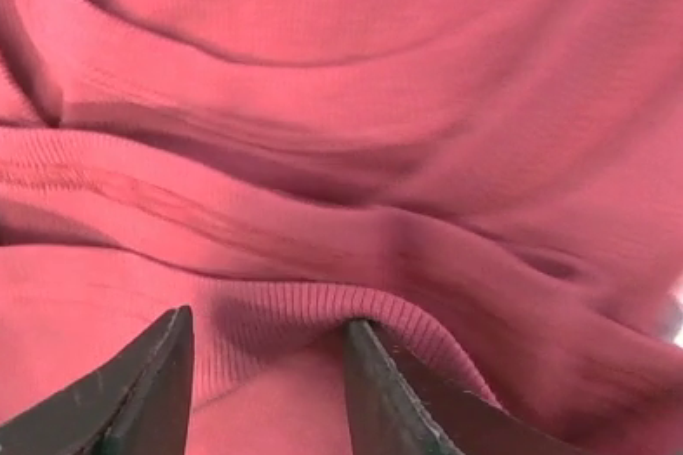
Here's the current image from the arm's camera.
Operator: Should the hand be moved left or right to match up with the red cloth located at column 442, row 77?
Robot: right
Operator: In the approach direction, what's the distance between the fingertips and the red cloth located at column 442, row 77, in centimeters? Digits only.
Robot: 4.0
